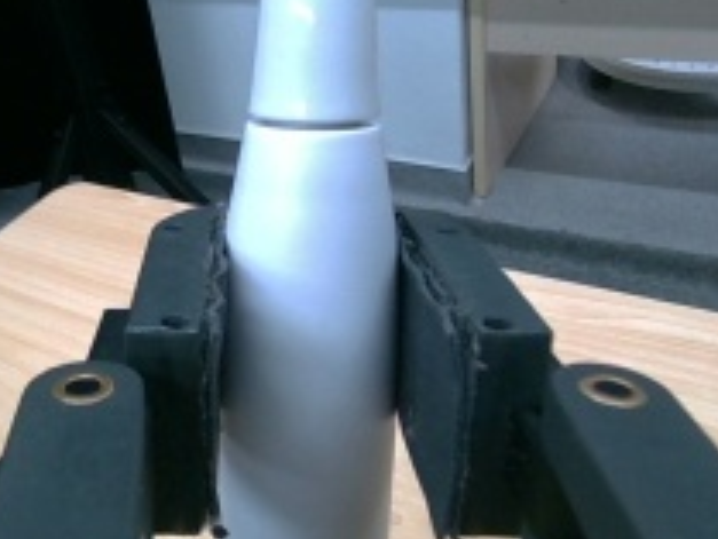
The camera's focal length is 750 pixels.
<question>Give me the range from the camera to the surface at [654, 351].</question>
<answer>0.41 metres</answer>
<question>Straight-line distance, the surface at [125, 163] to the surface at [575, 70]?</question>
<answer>1.36 metres</answer>
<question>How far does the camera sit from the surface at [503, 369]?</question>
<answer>0.08 metres</answer>
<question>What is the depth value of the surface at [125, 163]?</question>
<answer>1.45 metres</answer>
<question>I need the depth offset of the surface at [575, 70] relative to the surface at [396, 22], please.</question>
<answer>0.69 metres</answer>
